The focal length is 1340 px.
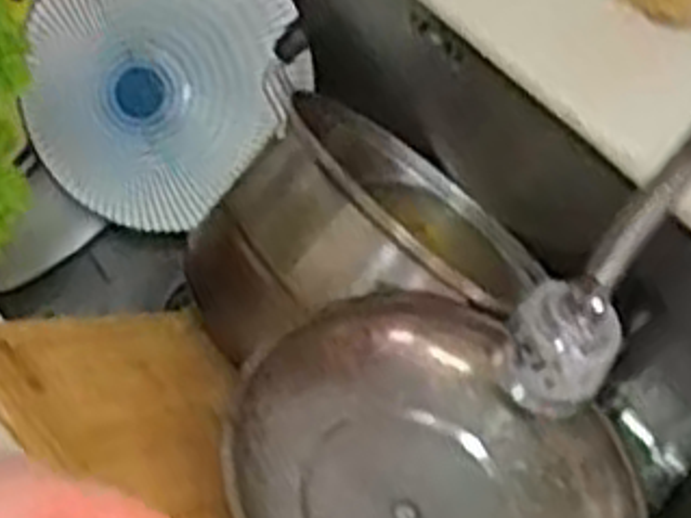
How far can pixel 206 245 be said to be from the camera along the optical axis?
0.863 metres

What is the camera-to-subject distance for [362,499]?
72.0cm

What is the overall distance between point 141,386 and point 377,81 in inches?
11.97

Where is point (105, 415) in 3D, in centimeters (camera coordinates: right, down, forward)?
(-12.2, 7.9, 67.3)

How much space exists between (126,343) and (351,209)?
6.17 inches

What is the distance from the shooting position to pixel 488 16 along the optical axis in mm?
974

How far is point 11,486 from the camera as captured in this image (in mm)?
429

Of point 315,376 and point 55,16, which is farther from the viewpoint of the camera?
point 55,16

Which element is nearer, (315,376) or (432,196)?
(315,376)

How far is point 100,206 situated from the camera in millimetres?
936

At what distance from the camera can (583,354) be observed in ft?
2.068

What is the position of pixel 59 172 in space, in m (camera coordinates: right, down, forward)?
(-0.202, -0.062, 0.939)

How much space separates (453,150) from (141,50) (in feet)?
0.781

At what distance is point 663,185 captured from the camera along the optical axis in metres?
0.563

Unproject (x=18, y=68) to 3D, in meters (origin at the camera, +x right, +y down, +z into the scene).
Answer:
(-0.171, -0.100, 0.691)

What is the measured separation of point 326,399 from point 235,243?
0.153 metres

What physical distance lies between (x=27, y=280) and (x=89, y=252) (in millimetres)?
55

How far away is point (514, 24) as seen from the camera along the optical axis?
0.963 meters

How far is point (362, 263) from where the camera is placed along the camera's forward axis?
2.629 ft

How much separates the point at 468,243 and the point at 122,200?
0.801 ft
